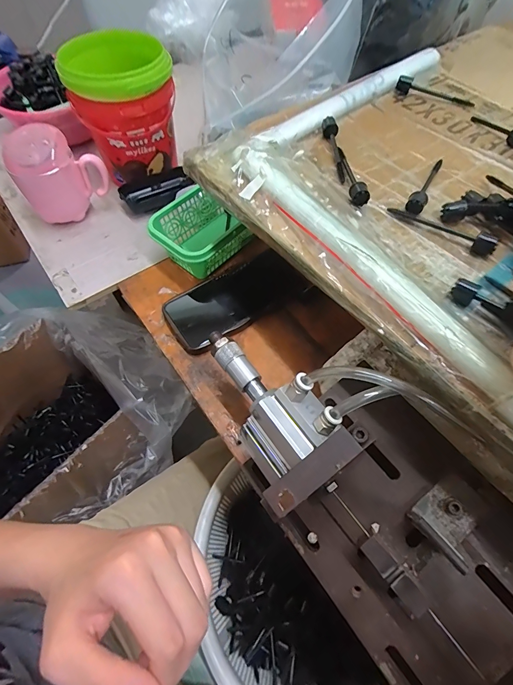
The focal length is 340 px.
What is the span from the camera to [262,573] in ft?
1.49

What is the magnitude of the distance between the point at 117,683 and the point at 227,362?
200 millimetres

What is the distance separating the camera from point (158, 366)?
0.66 metres

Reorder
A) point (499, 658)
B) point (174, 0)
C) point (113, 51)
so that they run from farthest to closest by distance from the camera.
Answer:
point (174, 0) → point (113, 51) → point (499, 658)

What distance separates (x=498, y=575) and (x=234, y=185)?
367 mm

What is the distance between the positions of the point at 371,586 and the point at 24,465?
0.82 metres

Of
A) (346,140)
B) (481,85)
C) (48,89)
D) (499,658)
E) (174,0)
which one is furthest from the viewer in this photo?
(174,0)

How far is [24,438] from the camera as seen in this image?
802 mm

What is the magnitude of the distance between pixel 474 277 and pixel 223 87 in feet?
1.22

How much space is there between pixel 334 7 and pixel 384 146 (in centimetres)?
16.8

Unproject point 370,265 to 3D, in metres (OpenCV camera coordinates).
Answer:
(0.082, -0.055, 0.244)

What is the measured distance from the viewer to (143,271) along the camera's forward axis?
1.445 feet

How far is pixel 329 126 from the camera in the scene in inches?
13.30

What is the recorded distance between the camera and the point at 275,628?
0.43 meters

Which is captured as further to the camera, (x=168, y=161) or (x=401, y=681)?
(x=168, y=161)

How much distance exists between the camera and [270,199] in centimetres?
29.7

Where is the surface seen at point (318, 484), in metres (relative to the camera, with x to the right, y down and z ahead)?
(0.040, 0.091, 0.218)

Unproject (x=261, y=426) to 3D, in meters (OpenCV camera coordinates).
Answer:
(0.004, 0.062, 0.253)

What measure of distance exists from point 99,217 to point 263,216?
1.034ft

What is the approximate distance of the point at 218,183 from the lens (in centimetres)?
32.2

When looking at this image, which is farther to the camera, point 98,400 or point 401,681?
point 98,400

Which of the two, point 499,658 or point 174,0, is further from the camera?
point 174,0

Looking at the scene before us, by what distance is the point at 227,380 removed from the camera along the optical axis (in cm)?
35.8
